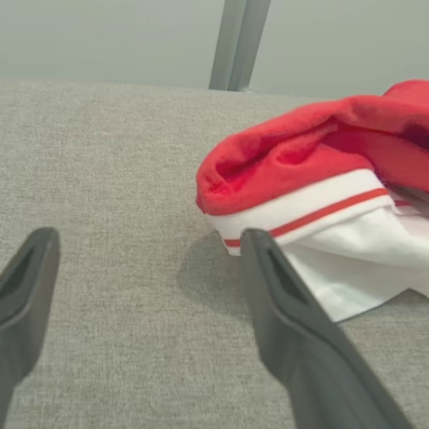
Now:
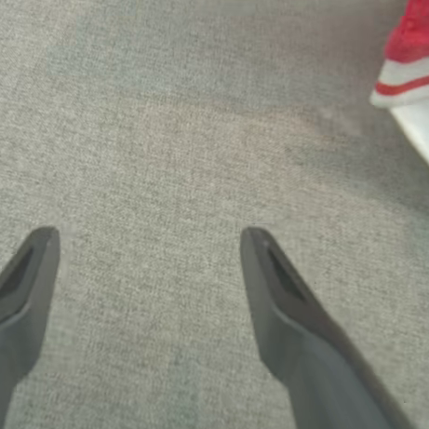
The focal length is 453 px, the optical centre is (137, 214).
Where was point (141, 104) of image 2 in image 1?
out of view
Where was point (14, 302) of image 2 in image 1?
on the gripper
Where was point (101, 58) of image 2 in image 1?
out of view
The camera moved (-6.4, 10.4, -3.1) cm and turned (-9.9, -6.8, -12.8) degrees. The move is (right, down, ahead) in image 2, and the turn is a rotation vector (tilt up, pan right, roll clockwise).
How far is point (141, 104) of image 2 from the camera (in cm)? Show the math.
Same point in image 1: out of view, so can't triangulate
Depth by eye ≈ 18.4 cm
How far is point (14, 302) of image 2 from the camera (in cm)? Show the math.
Same point in image 1: it moves with the camera, so can't triangulate
Depth by eye ≈ 8.1 cm
